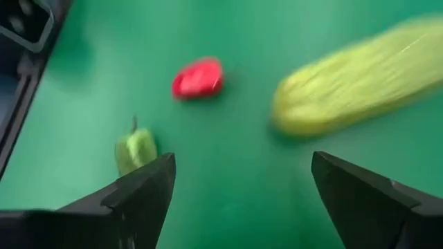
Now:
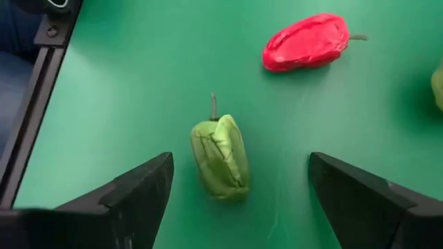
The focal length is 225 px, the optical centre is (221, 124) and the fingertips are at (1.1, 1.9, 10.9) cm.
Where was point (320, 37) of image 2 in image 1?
[206, 75]
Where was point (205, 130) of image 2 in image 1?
[125, 139]
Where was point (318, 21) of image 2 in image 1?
[205, 63]
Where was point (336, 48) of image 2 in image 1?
[214, 83]
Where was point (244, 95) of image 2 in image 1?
[162, 114]
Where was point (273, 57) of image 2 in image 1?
[179, 88]
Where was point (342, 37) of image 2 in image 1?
[218, 76]
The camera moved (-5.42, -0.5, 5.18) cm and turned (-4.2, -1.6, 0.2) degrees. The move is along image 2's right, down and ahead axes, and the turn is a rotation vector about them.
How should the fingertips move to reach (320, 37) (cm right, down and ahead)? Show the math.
Match in image 1: (206, 75)
Lens distortion: small
With the camera's turn undone = (206, 75) rotated by (4.2, 1.6, -0.2) degrees = (212, 58)
Disparity in x = 212 - 320 = -108 px
Pixels from centre = 212 - 221 = -9 px
Depth = (focal length * move right - pixels from centre * move ahead) / disparity = (225 * (-5.42) - (-9) * 5.18) / (-108) = (-1219.5 - (-46.62)) / (-108) = -1172.88 / (-108) = 10.9 cm
Right of the camera = (x - centre x) * depth / focal length = (320 - 221) * 10.9 / 225 = 4.8 cm
Down from the camera = (y - centre y) * depth / focal length = (37 - 124) * 10.9 / 225 = -4.2 cm
From the fingertips = (right, down, depth) - fingertips = (4.8, -4.2, 10.9) - (1.1, 1.9, 10.9) = (3.7, -6.1, 0.0) cm
Would closing now pinch that exact spot? no
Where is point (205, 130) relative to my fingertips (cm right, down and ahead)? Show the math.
Match in image 1: (125, 139)
Lens distortion: small
With the camera's turn undone = (125, 139) rotated by (4.2, 1.6, -0.2) degrees = (133, 123)
Disparity in x = 133 - 205 = -72 px
Pixels from centre = 133 - 221 = -88 px
Depth = (focal length * move right - pixels from centre * move ahead) / disparity = (225 * (-5.42) - (-88) * 5.18) / (-72) = (-1219.5 - (-455.84)) / (-72) = -763.66 / (-72) = 10.6 cm
Right of the camera = (x - centre x) * depth / focal length = (205 - 221) * 10.6 / 225 = -0.8 cm
Down from the camera = (y - centre y) * depth / focal length = (130 - 124) * 10.6 / 225 = 0.3 cm
From the fingertips = (right, down, depth) - fingertips = (-0.8, 0.3, 10.6) - (1.1, 1.9, 10.9) = (-1.9, -1.6, -0.3) cm
Would closing now pinch that exact spot? maybe
